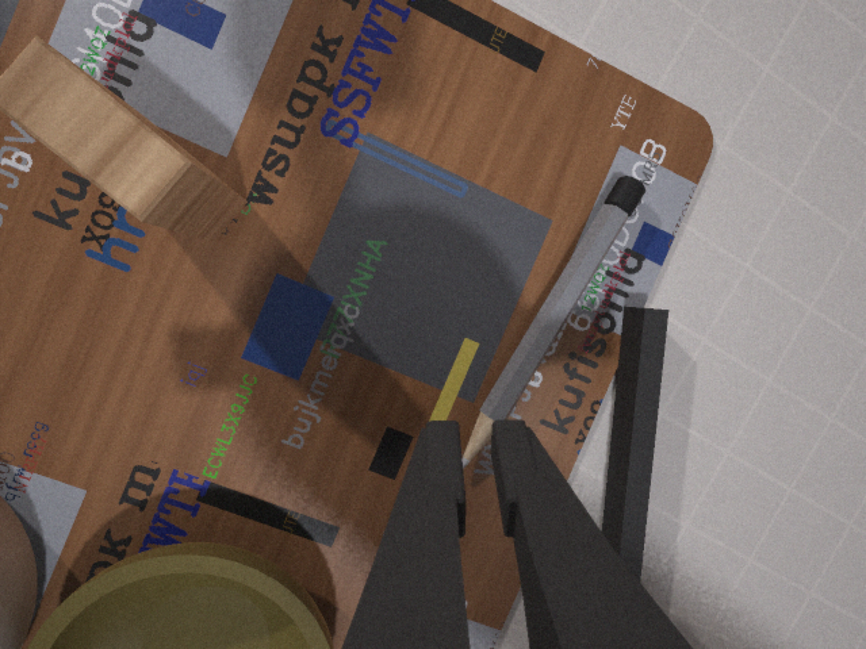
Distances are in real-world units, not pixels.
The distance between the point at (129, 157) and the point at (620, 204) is 13.2 cm.
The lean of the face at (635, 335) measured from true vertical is 1 deg.
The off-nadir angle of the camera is 9 deg.
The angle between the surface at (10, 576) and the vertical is 9 deg.
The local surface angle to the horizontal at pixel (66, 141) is 0 deg.
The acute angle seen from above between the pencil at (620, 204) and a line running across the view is 59 deg.
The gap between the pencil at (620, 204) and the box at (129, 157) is 9.4 cm.
